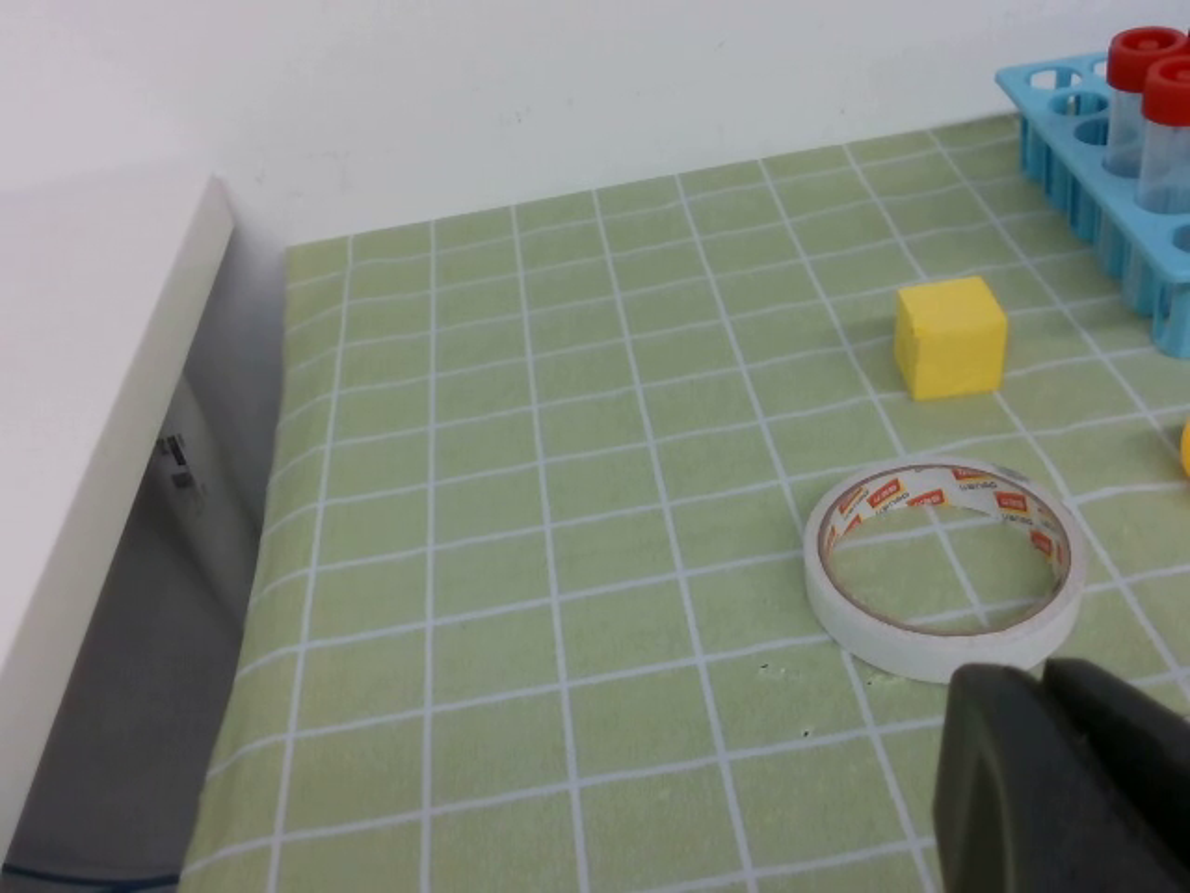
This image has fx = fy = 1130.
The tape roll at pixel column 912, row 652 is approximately 92 mm in width.
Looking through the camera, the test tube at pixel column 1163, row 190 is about 483 mm away.
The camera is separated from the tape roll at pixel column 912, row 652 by 375 mm.
